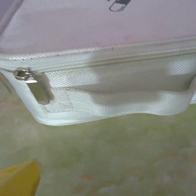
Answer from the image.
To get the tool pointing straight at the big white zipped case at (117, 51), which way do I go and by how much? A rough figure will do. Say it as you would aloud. Left zero centimetres / up five centimetres.
